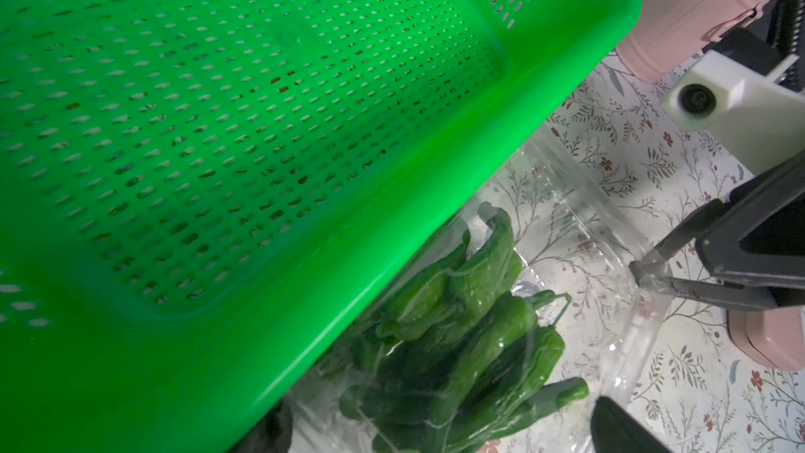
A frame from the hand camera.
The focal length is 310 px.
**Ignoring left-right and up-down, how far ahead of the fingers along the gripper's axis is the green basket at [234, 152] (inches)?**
I'd say 4.0 inches.

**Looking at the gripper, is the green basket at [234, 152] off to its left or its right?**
Looks like left.

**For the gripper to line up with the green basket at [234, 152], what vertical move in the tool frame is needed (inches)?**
The green basket at [234, 152] is 2.0 inches up.

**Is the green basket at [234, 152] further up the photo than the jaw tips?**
Yes.

